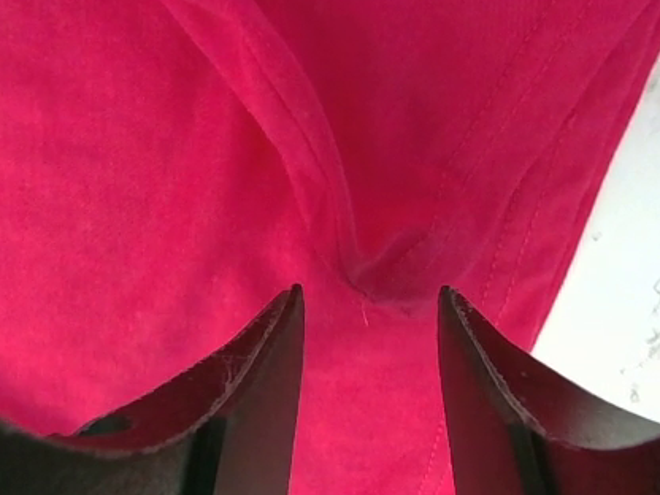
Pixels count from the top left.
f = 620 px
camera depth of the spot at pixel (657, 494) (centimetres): 3.9
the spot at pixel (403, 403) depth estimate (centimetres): 19.4
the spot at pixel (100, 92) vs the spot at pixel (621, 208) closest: spot at pixel (100, 92)
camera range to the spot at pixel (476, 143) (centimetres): 15.1
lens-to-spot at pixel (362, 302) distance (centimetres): 17.1
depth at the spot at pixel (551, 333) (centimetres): 19.1
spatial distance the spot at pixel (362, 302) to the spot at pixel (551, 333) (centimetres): 6.5
